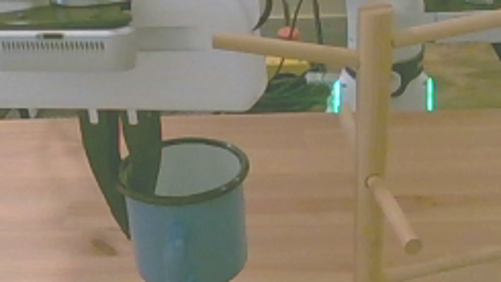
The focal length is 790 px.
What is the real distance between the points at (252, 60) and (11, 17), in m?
0.156
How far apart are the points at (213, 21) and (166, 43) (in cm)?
3.5
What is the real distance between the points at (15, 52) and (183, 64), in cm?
11.3
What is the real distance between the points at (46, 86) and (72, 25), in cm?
4.7
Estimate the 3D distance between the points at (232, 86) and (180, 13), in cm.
5.3
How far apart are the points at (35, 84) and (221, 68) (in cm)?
12.8
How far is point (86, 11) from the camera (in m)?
0.470
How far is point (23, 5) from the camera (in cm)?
48.1
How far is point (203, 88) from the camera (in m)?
0.488
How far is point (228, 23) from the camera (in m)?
0.467
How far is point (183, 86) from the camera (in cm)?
49.1
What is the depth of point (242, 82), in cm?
48.1
